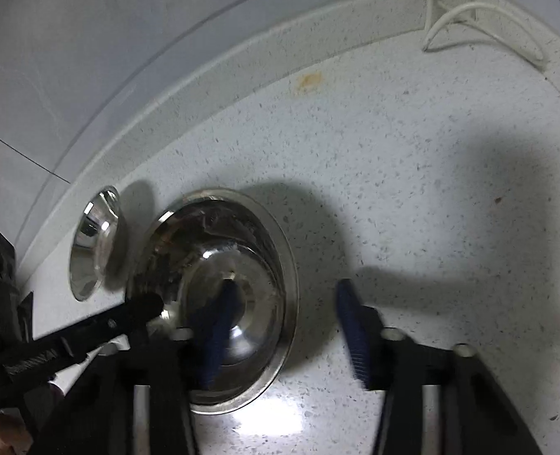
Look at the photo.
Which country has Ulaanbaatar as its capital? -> Mongolia
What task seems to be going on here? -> Handling metal bowls
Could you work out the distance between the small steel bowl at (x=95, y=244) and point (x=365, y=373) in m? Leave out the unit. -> 0.291
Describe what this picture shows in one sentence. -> A dark gripper reaches over a shiny metal bowl on a pale speckled surface, with a smaller metal bowl beside it and a white cord at the top right.
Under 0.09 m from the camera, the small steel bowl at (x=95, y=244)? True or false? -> False.
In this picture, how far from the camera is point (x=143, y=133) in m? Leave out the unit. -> 0.224
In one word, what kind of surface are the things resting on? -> Countertop
